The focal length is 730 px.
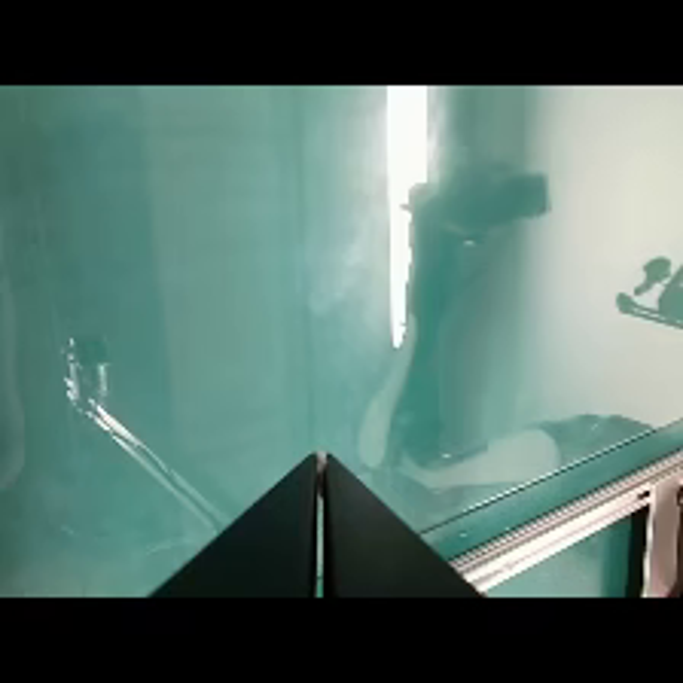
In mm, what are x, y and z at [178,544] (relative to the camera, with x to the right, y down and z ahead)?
(-64, 87, 333)

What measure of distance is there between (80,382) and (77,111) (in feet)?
0.337

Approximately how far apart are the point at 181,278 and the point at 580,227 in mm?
263

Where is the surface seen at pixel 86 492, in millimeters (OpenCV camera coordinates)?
(-95, 57, 302)

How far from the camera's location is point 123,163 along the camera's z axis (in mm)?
280

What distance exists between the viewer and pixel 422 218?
0.372m

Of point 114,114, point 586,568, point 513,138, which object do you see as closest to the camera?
point 114,114

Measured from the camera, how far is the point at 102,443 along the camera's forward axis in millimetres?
301

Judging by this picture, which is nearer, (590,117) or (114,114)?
(114,114)

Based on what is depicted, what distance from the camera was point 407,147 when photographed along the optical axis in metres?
0.356

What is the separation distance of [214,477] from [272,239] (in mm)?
111

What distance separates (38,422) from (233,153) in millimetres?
133

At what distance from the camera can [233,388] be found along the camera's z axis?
0.331 meters

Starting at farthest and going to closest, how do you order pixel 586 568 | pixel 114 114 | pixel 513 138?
pixel 586 568 → pixel 513 138 → pixel 114 114

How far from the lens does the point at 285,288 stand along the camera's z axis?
0.334 meters

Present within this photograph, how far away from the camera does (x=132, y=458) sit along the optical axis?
1.018 feet

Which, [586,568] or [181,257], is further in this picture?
[586,568]

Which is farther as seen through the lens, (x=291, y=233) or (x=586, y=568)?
(x=586, y=568)

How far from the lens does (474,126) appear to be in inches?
14.84

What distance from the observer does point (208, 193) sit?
0.302 meters

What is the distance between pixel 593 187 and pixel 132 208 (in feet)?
0.949

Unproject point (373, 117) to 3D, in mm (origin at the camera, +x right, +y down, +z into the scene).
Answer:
(26, -110, 341)

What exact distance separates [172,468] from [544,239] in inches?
9.95
